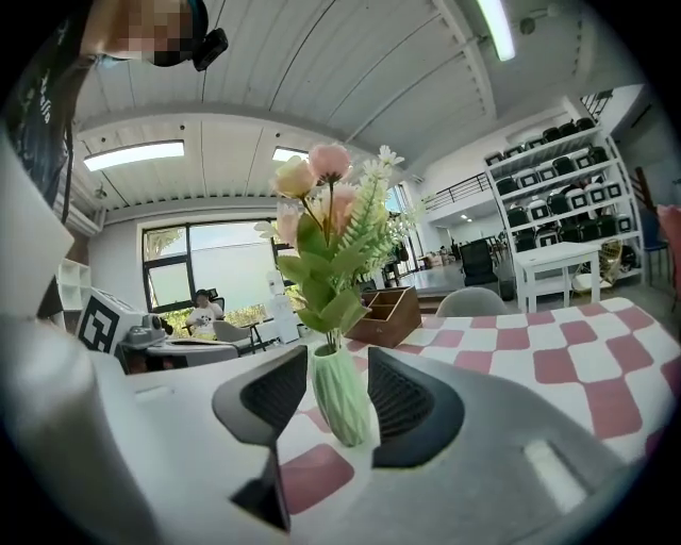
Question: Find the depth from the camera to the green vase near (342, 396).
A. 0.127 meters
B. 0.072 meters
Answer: A

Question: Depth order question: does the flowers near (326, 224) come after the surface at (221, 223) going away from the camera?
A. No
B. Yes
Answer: A

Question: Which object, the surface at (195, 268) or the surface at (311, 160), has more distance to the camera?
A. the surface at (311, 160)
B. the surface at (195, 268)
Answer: B

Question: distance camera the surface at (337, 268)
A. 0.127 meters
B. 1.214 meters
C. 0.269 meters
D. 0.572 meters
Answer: A

